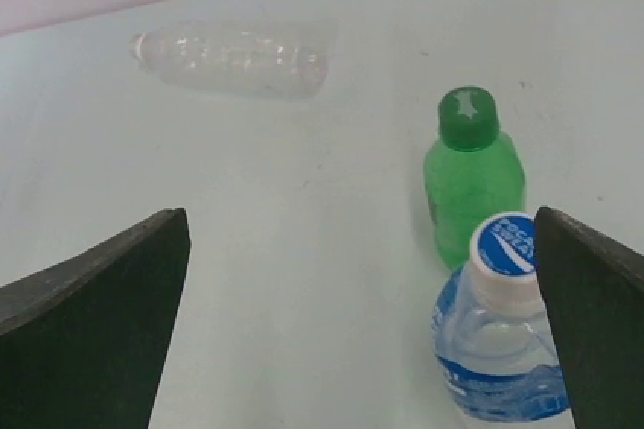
**In this photo, is the gripper on the left or the right side of the white cap at pixel x=503, y=279?**
left

**Is the green bottle at pixel x=472, y=169 to the right of the robot's fingers?**
Yes

**Direction in the image for moving the white cap at pixel x=503, y=279 to the green bottle at pixel x=472, y=169? Answer up or down.**
up

